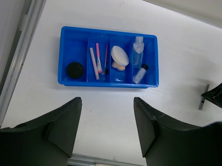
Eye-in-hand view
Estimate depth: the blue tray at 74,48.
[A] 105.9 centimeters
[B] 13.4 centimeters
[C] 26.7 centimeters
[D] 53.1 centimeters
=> D
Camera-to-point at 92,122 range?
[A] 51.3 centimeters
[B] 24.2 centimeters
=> A
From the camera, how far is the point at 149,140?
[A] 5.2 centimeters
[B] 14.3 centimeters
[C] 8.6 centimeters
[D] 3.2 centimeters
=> C
